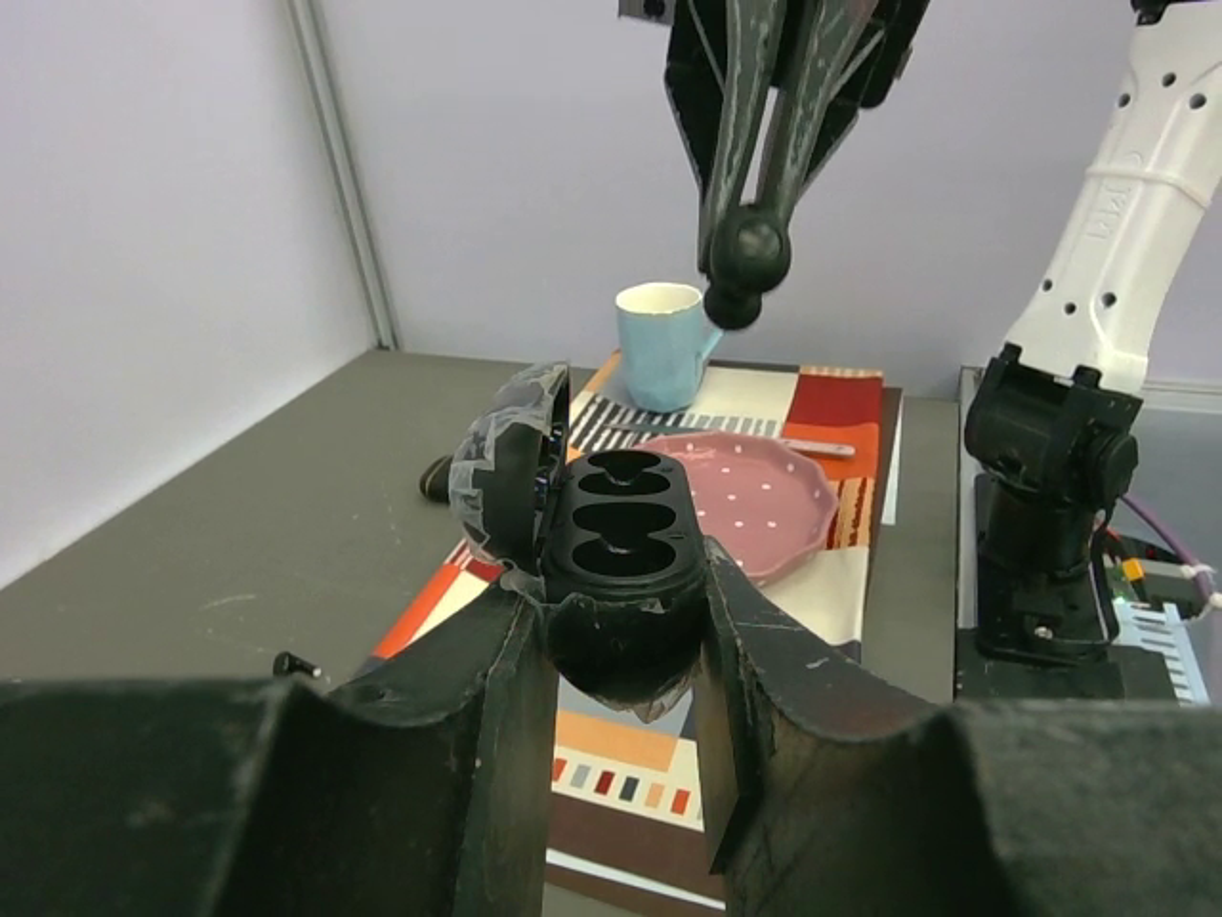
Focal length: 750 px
To pick up the lid, how wide is it across?
Answer: 1.7 cm.
Tell me how far into the scene the lid sits, measured from the camera.
Options: 7.6 cm | 11.8 cm
Answer: 11.8 cm
